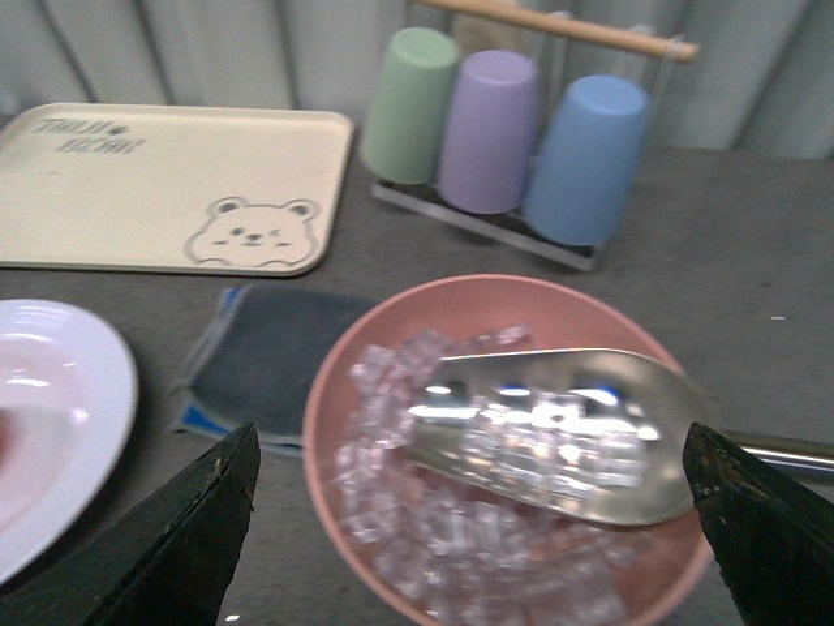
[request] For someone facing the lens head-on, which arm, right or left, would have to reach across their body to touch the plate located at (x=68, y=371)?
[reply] Left.
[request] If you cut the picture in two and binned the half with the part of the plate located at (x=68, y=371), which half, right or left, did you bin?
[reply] Left.
